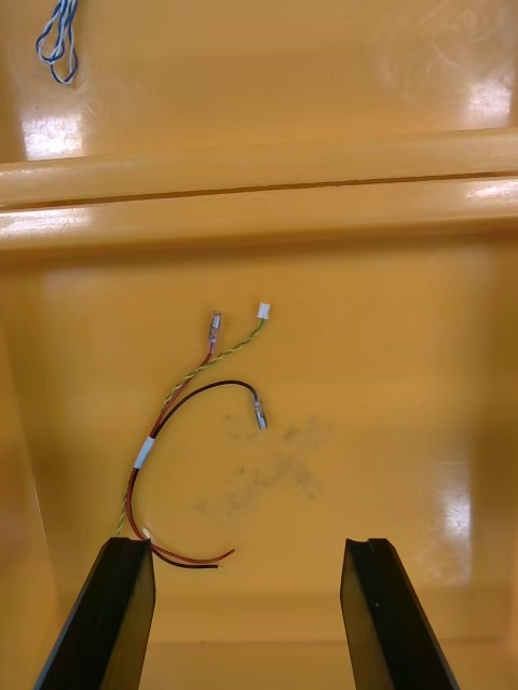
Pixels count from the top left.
- distance from the spot at pixel (104, 493) to the spot at pixel (213, 401), in centimetres? Digits only.
= 9.3
- Less than 40 centimeters from the camera: is that where the spot at pixel (331, 554) is? (yes/no)
= yes
- Depth of the spot at pixel (318, 247) from the viewer, in centimetres? Digits only.
= 22.5
- Order the spot at pixel (104, 493) and the spot at pixel (205, 21) by distance to the camera: which is closest?
= spot at pixel (205, 21)
- Please report the distance between the lens and the spot at pixel (173, 656). In centimetres, please. Digits only.
= 28.6
- Estimate the distance between the camera and the spot at pixel (213, 401). In centimetres, please. Digits only.
= 24.7
